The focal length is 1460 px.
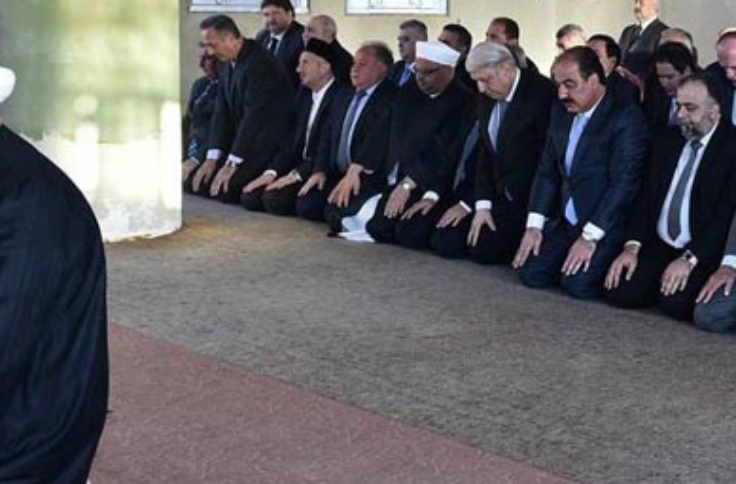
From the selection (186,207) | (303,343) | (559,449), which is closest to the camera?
(559,449)

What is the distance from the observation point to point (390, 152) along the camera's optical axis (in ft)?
25.5

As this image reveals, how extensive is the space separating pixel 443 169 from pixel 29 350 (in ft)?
14.8

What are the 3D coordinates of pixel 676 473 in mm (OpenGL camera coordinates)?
(865, -650, -4077)

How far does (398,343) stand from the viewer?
5.52 m

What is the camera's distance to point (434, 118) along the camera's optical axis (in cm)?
752

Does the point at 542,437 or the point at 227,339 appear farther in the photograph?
the point at 227,339

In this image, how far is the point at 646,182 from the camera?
6272mm

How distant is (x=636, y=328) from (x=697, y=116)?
3.13 ft

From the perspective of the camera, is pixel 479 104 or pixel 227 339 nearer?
pixel 227 339

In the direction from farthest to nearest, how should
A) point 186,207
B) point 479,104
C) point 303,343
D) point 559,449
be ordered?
point 186,207 → point 479,104 → point 303,343 → point 559,449

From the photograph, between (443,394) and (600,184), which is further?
(600,184)

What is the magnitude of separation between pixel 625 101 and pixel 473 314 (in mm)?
1298

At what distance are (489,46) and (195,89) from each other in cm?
340

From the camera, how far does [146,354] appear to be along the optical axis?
533cm

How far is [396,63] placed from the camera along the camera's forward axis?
28.6 ft

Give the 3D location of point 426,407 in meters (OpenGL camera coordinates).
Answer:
(0.19, -0.53, -4.70)

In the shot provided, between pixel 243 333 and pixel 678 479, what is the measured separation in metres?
2.12

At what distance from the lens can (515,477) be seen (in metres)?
4.03

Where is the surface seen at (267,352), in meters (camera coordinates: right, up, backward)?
(-0.36, -0.40, -5.36)

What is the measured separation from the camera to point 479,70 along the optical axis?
7.00 m

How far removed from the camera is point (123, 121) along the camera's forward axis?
24.0 feet

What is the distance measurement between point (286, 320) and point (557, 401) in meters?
1.46
